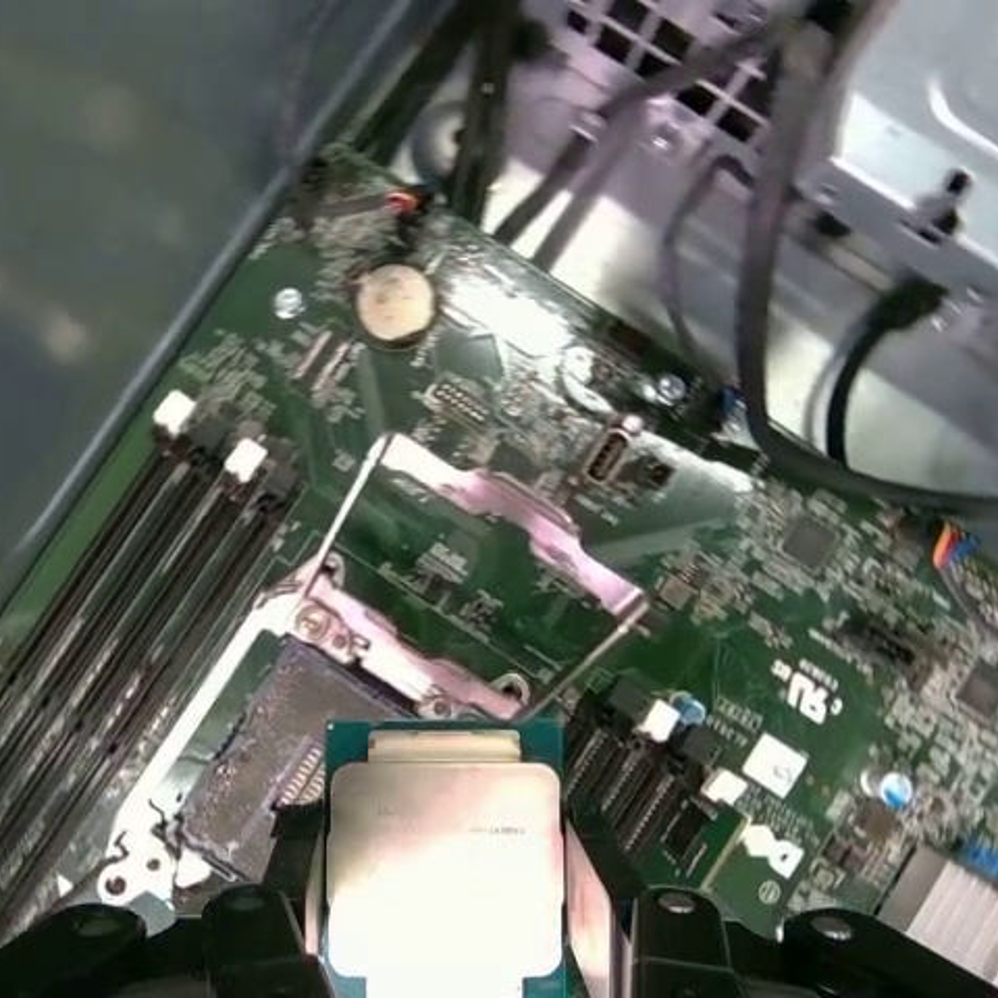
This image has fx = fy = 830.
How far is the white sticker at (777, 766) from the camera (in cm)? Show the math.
Physical size: about 1.3 cm
Edge pixels: (751, 750), (795, 778)
Apparent size = sqrt((795 - 751)^2 + (778 - 750)^2) = 52 px
Distance from the camera = focal length * physical size / apparent size = 830 * 1.3 / 52 = 20.8 cm
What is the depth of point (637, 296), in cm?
22.9
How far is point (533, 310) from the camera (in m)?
0.215
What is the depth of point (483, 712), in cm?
20.1
